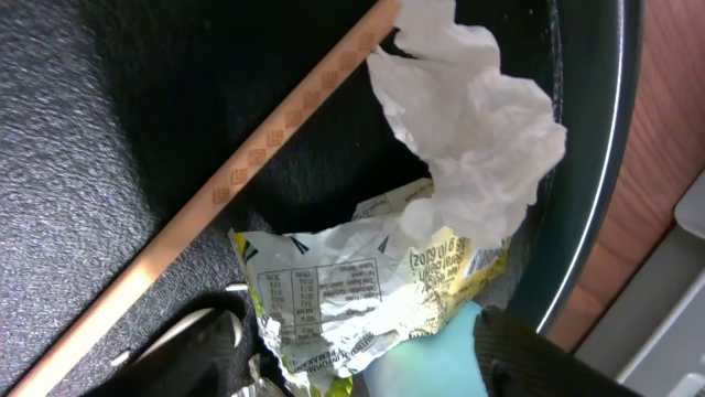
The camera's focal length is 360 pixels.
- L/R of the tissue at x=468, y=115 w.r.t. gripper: right
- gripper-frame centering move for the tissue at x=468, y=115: 2.8cm to the right, 5.3cm up
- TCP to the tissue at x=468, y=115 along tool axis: 1.5cm
